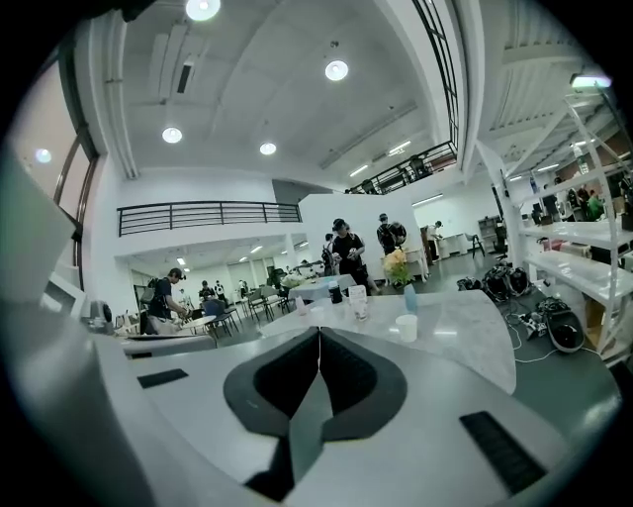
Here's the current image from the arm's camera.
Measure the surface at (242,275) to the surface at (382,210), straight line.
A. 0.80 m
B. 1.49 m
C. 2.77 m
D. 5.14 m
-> D
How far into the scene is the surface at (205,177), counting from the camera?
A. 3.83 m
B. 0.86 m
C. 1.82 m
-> A
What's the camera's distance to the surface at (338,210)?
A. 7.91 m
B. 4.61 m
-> B
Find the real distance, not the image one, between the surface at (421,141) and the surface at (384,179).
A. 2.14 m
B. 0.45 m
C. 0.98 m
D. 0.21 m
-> A
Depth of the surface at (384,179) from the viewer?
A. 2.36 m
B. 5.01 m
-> B
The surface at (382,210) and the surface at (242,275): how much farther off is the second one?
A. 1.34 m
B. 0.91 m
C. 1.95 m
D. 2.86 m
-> A
